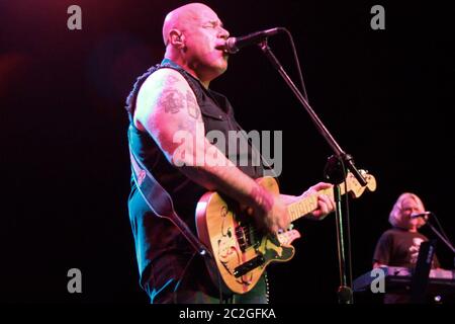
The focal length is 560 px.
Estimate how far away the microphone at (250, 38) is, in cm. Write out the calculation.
Opposite edges: (225, 44), (284, 31)
Physical span across the view ~ 31.6 cm
Apparent span = sqrt((284 - 225)**2 + (44 - 31)**2) = 60 px
Depth = focal length * physical span / apparent span = 560 * 31.6 / 60 = 294.9 cm
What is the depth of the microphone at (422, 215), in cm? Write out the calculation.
Opposite edges: (411, 215), (431, 214)
Physical span across the view ~ 21.3 cm
Apparent span = sqrt((431 - 411)**2 + (215 - 214)**2) = 20 px
Depth = focal length * physical span / apparent span = 560 * 21.3 / 20 = 596.4 cm
